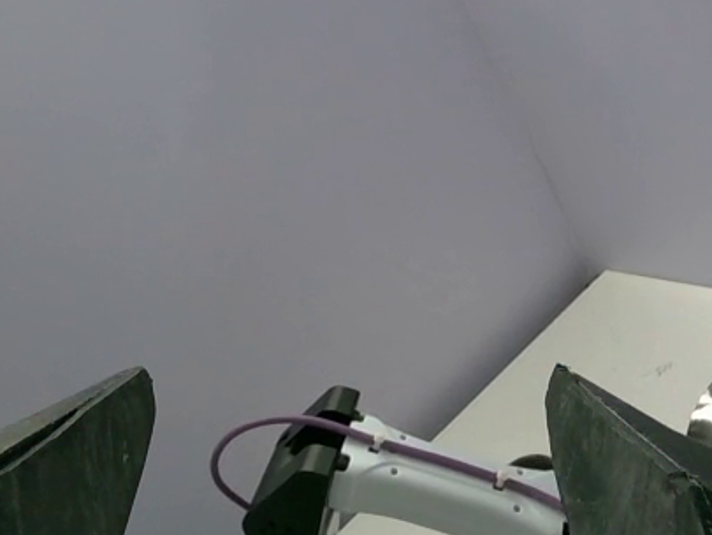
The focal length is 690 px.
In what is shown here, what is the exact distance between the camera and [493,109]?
3.665 ft

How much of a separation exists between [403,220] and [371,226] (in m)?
0.06

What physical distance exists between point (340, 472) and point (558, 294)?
82.8 cm

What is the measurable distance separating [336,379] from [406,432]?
16.6 centimetres

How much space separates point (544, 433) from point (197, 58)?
2.266ft

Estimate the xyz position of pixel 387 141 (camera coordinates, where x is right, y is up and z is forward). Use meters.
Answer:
(0.047, 0.186, 1.033)

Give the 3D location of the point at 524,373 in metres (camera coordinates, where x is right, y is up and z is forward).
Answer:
(0.271, -0.171, 1.098)

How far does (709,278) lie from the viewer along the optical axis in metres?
1.03

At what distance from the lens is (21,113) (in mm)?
802

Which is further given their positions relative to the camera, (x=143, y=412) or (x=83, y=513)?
(x=143, y=412)

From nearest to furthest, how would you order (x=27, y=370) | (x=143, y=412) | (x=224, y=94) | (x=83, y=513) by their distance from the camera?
(x=83, y=513)
(x=143, y=412)
(x=27, y=370)
(x=224, y=94)

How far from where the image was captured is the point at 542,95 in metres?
1.07

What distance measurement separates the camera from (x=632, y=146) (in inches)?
38.73

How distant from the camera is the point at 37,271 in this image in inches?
32.60

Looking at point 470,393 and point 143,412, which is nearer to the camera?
point 143,412

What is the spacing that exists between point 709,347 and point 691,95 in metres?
0.34

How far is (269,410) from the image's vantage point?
0.99 metres

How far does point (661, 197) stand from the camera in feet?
3.29

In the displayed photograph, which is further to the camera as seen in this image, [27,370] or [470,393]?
[470,393]

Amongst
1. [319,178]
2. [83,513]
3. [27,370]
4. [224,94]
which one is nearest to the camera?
[83,513]

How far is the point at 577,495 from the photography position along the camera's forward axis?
0.12 m

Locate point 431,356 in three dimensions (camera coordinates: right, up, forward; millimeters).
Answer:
(123, -145, 1117)

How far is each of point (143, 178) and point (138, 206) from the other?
0.04 m
